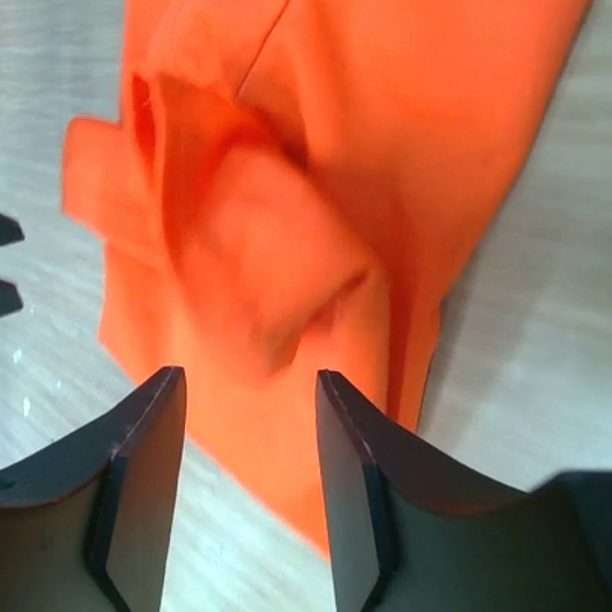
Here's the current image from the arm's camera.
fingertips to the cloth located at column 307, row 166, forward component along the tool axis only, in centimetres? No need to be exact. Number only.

9

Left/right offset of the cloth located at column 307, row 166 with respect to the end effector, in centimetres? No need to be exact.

right: 2

